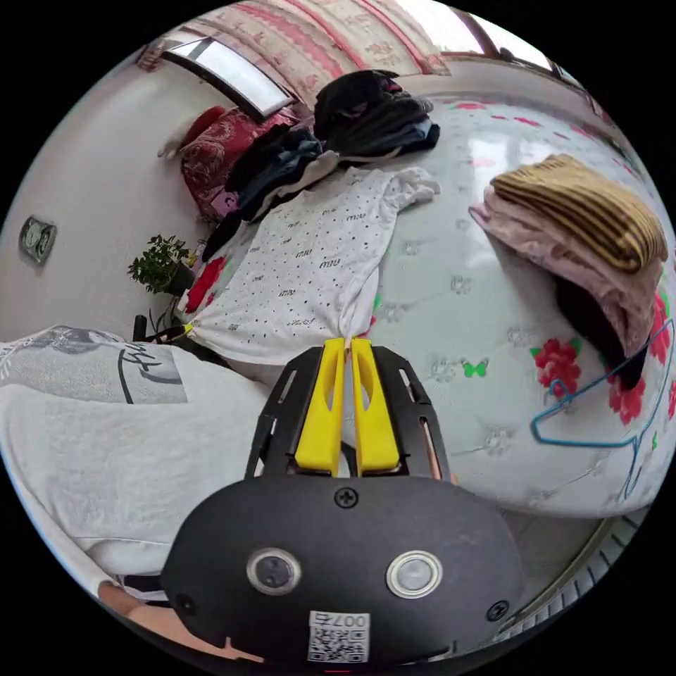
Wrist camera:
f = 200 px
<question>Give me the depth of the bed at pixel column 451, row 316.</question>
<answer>0.299 metres</answer>
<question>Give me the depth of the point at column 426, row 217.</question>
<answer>0.381 metres</answer>
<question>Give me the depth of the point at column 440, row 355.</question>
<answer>0.290 metres</answer>
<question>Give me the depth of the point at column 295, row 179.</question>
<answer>0.703 metres</answer>
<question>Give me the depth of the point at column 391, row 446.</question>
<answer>0.063 metres</answer>
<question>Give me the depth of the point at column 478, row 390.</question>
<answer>0.246 metres</answer>
